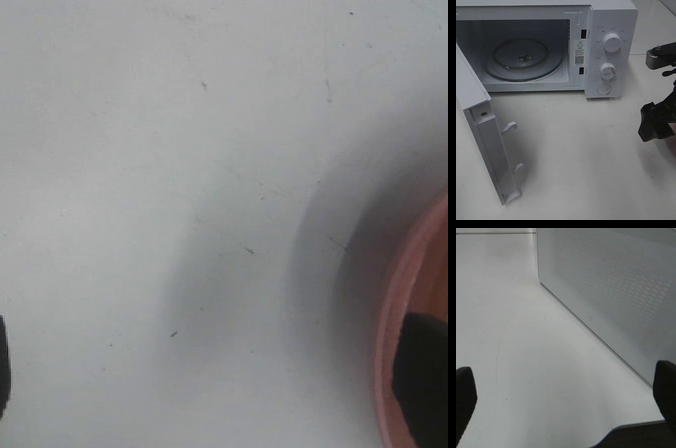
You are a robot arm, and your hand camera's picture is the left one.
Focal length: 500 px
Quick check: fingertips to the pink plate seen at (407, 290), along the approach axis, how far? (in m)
0.100
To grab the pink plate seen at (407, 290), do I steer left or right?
right
